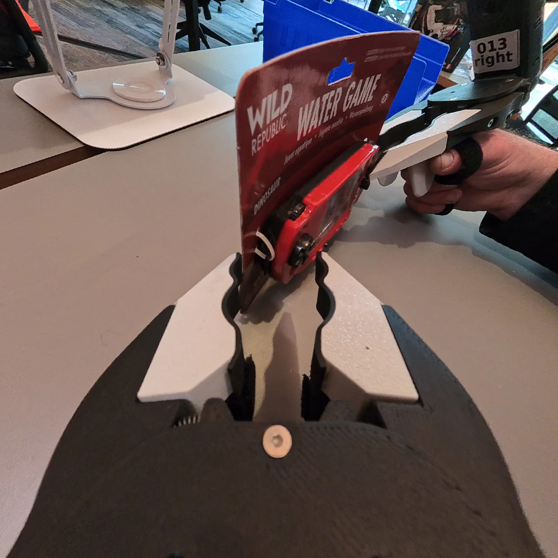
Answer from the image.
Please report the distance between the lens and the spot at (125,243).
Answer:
194 mm
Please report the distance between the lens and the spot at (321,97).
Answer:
116 mm
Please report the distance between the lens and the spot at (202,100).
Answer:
340 mm
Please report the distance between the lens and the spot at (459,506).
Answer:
41 mm
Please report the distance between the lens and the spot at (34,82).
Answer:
280 mm
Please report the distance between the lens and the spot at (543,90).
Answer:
1890 mm
